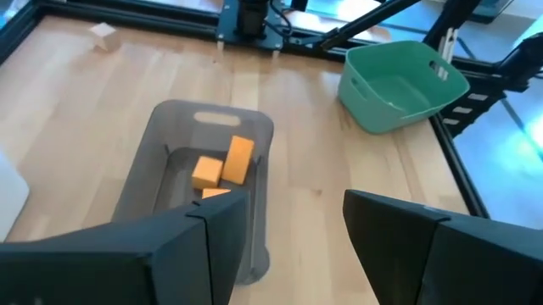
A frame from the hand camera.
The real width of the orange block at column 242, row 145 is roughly 3.0 cm.
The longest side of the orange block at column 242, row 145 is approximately 5.9 cm.
